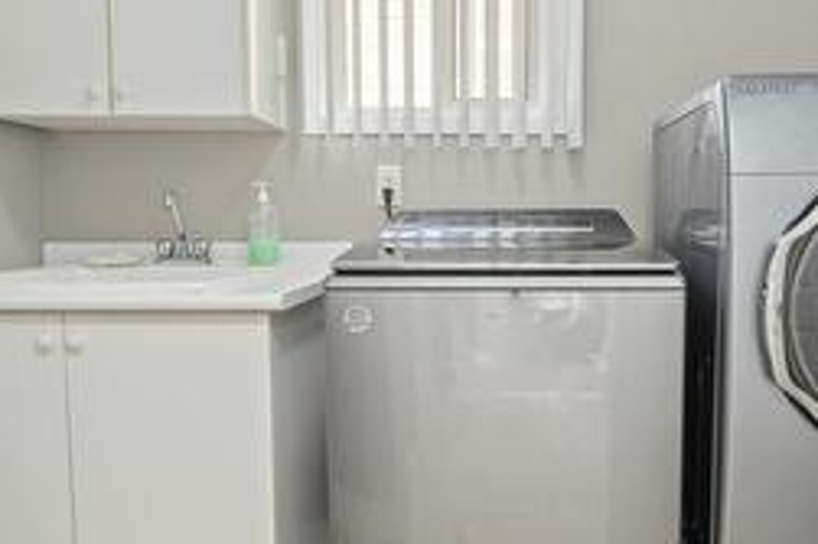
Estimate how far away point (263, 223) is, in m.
2.252
